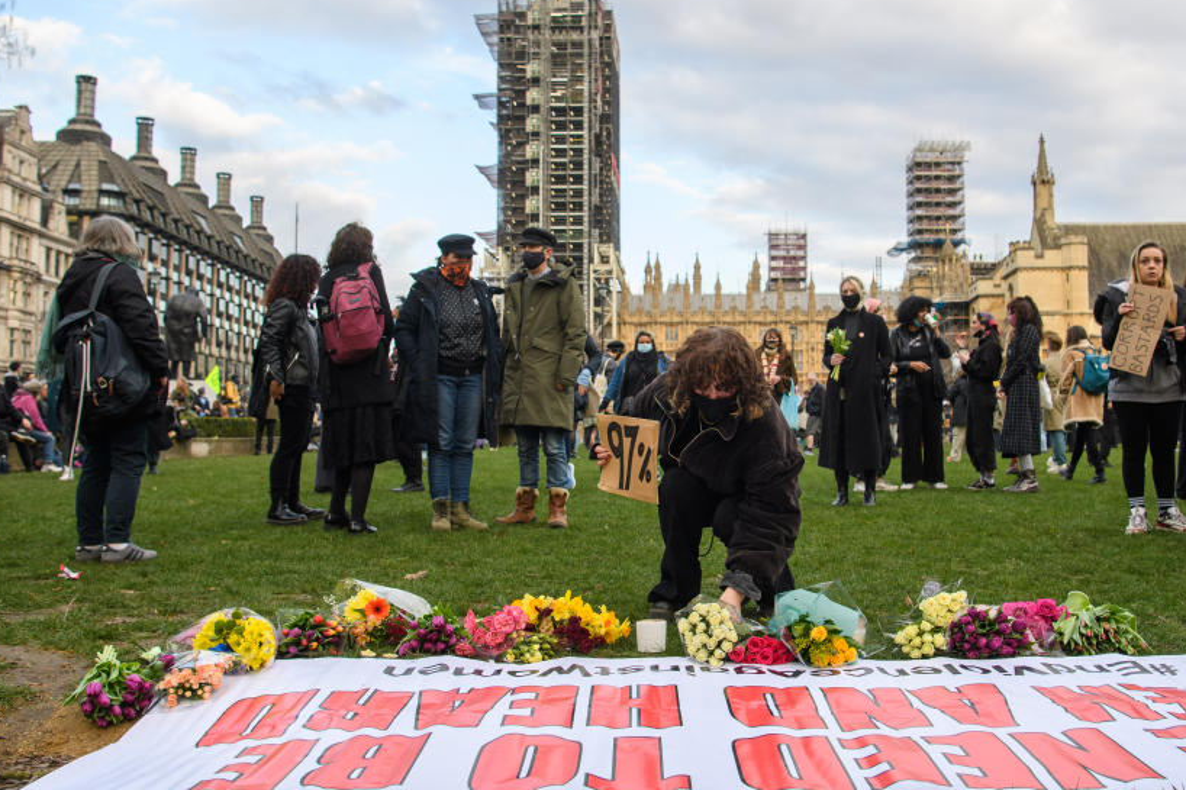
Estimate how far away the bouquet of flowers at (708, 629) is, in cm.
368.4
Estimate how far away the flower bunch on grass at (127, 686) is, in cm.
324.6
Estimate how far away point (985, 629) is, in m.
3.87
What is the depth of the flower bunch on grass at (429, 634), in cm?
384.6
